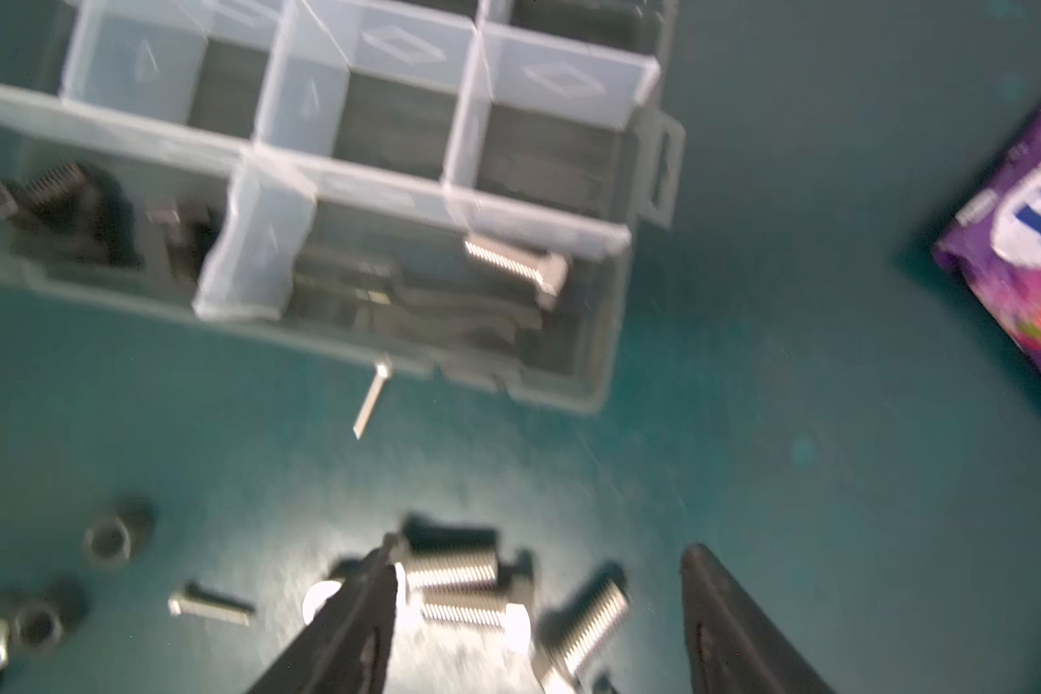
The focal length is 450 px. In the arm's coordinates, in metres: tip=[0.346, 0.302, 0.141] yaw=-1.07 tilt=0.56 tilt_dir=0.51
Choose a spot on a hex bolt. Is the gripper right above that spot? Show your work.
Hex bolt: pixel (559, 660)
Where the gripper would land: (534, 456)
Gap right in the picture ≈ 0.012 m
Gap up in the picture ≈ -0.089 m
Picture right, in the arm's axes = (cos(yaw), sin(yaw)) = (cos(-1.07), sin(-1.07)) = (0.480, -0.877)
Picture up, in the arm's axes = (-sin(yaw), cos(yaw)) = (0.877, 0.480)
Move = gap right · picture right + gap up · picture up = 0.012 · (0.480, -0.877) + (-0.089) · (0.877, 0.480) = (-0.072, -0.053) m
Goal = tip + move = (0.346, 0.302) + (-0.072, -0.053) = (0.274, 0.249) m
Distance to move = √((-0.072)² + (-0.053)²) = 0.089 m
Lined up (within 0.02 m)? 0.089 ≥ 0.02, so no
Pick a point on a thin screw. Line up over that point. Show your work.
Thin screw: pixel (361, 429)
Where the gripper would land: (534, 456)
Gap right in the picture ≈ -0.083 m
Gap up in the picture ≈ 0.013 m
Picture right, in the arm's axes = (cos(yaw), sin(yaw)) = (cos(-1.07), sin(-1.07)) = (0.480, -0.877)
Picture up, in the arm's axes = (-sin(yaw), cos(yaw)) = (0.877, 0.480)
Move = gap right · picture right + gap up · picture up = -0.083 · (0.480, -0.877) + 0.013 · (0.877, 0.480) = (-0.028, 0.079) m
Goal = tip + move = (0.346, 0.302) + (-0.028, 0.079) = (0.318, 0.381) m
Distance to move = √((-0.028)² + 0.079²) = 0.084 m
Already lined up (within 0.02 m)? 0.084 ≥ 0.02, so no
